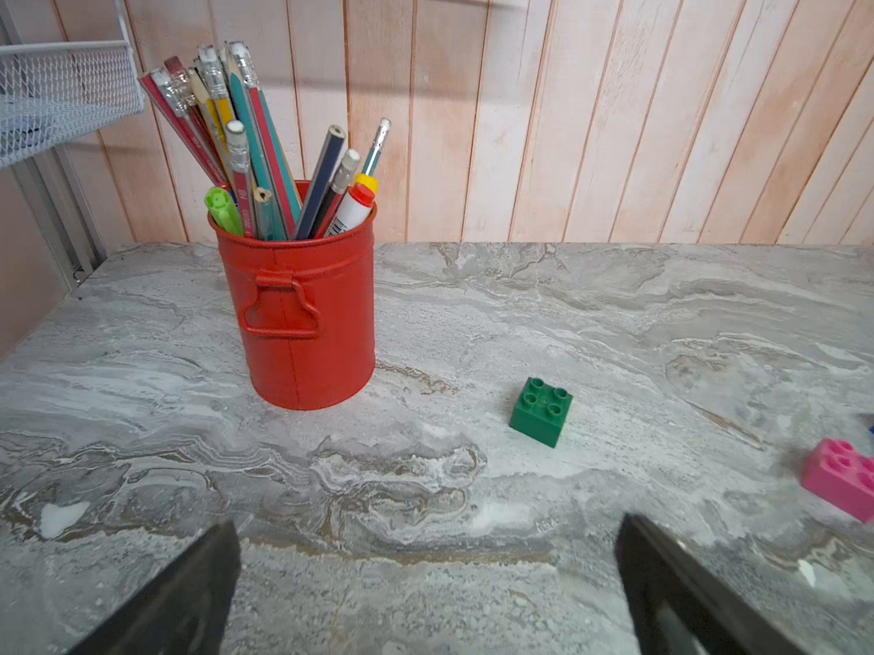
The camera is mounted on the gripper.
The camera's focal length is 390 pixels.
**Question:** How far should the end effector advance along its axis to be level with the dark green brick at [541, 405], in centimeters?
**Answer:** 14.1 centimeters

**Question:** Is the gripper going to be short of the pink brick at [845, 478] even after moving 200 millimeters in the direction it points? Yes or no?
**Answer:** no

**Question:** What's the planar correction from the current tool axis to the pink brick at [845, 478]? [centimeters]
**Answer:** 24.4 centimeters to the right, 9.6 centimeters down

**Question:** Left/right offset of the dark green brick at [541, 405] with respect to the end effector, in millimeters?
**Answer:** 74 millimeters to the right

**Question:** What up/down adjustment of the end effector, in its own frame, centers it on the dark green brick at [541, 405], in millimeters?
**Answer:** 78 millimeters down

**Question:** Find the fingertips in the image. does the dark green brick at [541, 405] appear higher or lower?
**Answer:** higher

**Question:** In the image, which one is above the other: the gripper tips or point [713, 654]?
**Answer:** the gripper tips

